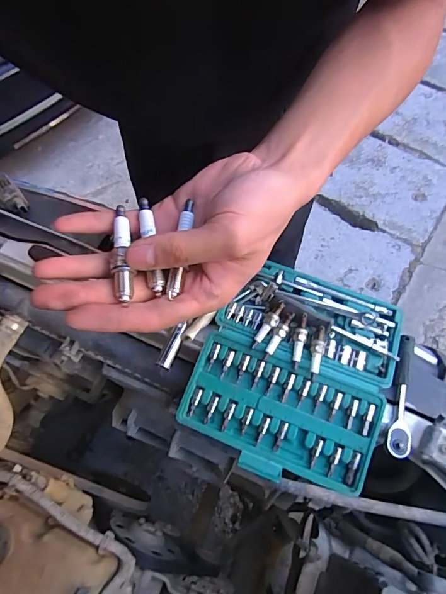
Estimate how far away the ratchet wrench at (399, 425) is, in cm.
46.4
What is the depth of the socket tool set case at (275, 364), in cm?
48.2
